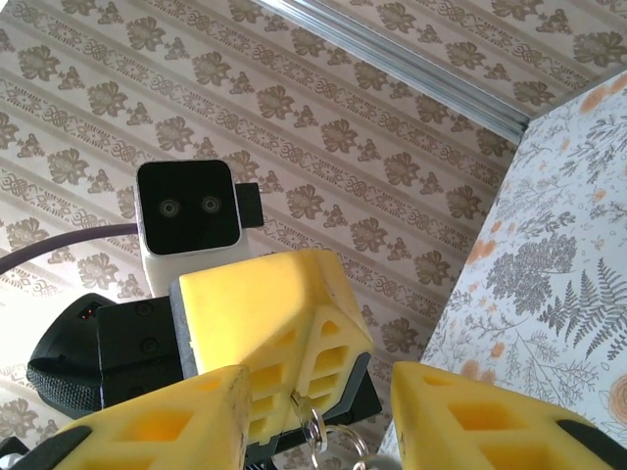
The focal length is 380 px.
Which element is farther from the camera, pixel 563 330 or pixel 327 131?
pixel 327 131

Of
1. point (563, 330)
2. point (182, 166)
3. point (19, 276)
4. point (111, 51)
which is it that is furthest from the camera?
point (111, 51)

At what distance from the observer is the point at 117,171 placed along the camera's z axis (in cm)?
70.0

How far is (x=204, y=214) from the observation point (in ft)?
0.557

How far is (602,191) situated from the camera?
412 millimetres

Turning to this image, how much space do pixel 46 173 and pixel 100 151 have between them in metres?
0.104

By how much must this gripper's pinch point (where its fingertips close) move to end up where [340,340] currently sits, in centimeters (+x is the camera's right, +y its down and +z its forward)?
(0.5, -0.8, 0.8)

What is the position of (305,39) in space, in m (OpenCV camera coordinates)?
(-0.022, -0.377, 0.736)

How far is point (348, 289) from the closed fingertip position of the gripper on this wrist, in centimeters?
2.7

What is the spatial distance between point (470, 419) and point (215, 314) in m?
0.061

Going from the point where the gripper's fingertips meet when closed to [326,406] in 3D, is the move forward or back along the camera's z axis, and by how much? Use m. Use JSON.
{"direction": "forward", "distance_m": 0.029}

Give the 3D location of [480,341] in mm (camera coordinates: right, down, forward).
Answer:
(213, 138, 493)

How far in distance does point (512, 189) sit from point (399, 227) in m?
0.207

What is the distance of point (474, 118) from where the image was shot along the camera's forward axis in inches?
29.41

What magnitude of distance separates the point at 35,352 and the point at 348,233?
56.5 centimetres

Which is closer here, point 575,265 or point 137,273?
point 575,265

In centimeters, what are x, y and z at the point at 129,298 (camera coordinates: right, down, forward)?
(-33.5, 11.4, 68.3)

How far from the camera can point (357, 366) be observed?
114 millimetres

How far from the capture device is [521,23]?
0.546 m

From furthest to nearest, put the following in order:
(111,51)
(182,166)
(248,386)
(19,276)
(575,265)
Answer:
(111,51), (19,276), (575,265), (182,166), (248,386)

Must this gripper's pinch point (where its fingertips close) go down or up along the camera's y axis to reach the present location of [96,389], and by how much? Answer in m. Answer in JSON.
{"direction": "down", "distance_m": 0.044}

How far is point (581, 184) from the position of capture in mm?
452

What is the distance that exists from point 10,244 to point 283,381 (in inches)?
31.06

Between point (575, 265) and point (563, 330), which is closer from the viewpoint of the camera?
point (563, 330)

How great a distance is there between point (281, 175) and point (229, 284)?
63.5 cm

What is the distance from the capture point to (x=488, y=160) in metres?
0.748

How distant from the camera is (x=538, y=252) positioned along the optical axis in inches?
18.44
